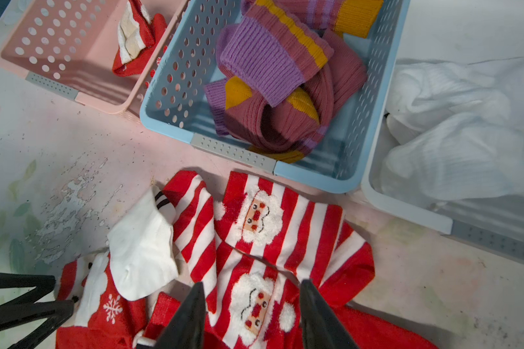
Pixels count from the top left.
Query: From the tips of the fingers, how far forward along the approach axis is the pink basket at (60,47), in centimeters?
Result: around 29.0 centimeters
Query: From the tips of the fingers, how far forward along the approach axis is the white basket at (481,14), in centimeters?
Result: around 26.1 centimeters
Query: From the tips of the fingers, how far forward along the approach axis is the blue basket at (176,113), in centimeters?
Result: around 19.7 centimeters
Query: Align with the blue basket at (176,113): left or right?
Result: left
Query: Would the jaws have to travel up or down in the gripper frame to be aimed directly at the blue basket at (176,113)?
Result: up
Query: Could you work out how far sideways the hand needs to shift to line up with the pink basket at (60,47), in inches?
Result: 10.7 inches to the left
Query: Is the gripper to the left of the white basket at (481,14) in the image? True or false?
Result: true
